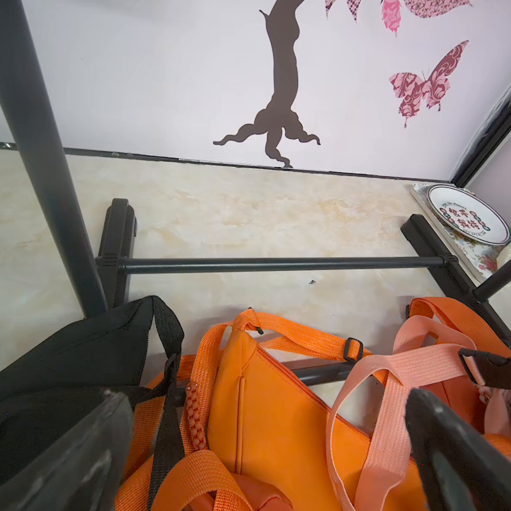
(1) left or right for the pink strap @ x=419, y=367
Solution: Right.
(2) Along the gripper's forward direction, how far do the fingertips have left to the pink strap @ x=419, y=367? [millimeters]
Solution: 178 mm.
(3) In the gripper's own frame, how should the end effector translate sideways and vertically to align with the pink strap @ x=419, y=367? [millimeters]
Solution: Right: 178 mm and down: 179 mm.
